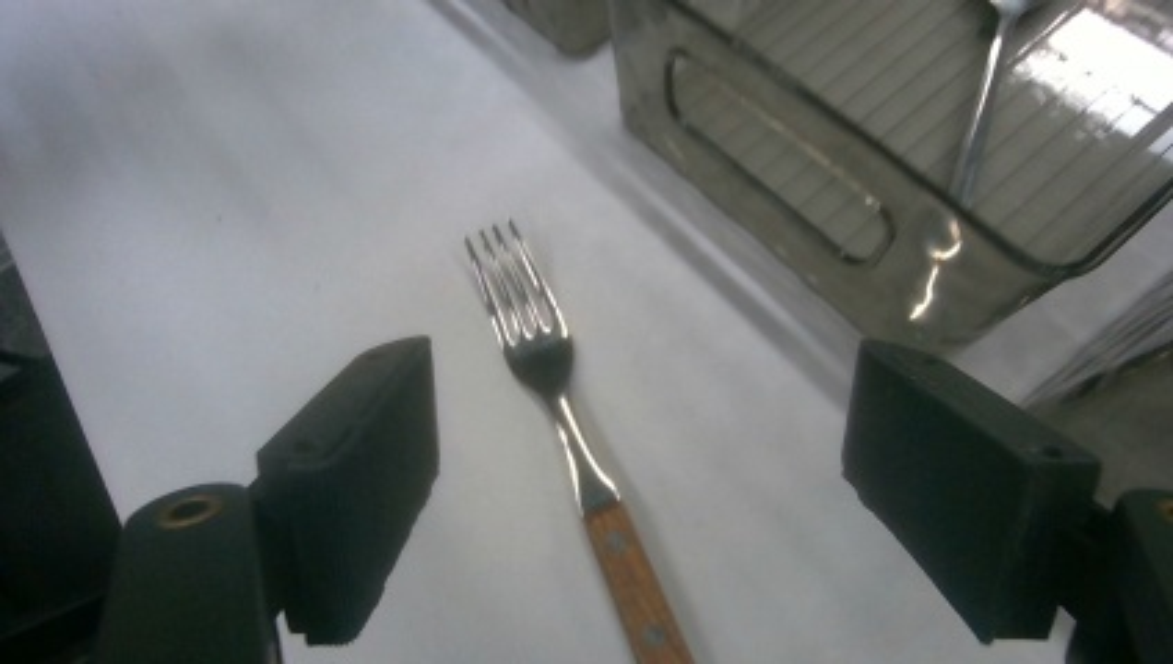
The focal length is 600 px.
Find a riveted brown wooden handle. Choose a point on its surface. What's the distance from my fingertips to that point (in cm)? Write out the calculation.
Where the fingertips would meet: at (633, 367), depth ≈ 11.2 cm
Riveted brown wooden handle: at (640, 601), depth ≈ 17.3 cm
Ahead = object depth − fingertip depth = 17.3 − 11.2 = 6.1 cm
Right of the fingertips ≈ 0.7 cm
Down from the fingertips ≈ 7.1 cm
Distance = √(ahead² + right² + down²) = √(6.1² + 0.7² + 7.1²) = 9.4 cm
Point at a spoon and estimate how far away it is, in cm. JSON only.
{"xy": [994, 56], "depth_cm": 23.1}
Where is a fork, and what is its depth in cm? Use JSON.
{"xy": [527, 319], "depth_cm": 21.8}
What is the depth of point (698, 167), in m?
0.213
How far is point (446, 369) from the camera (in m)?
0.215
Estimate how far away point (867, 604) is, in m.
0.173
